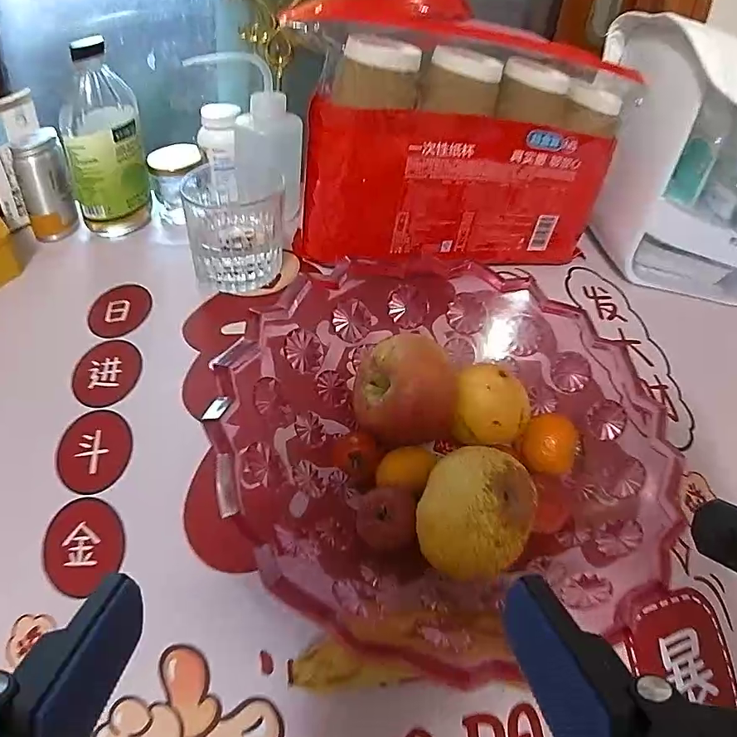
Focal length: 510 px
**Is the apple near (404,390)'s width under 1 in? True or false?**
false

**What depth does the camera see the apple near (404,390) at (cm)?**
about 28 cm

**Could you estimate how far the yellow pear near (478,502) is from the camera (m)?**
about 0.23 m

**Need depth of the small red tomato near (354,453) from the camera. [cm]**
about 28 cm

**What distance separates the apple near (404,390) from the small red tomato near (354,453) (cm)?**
about 5 cm

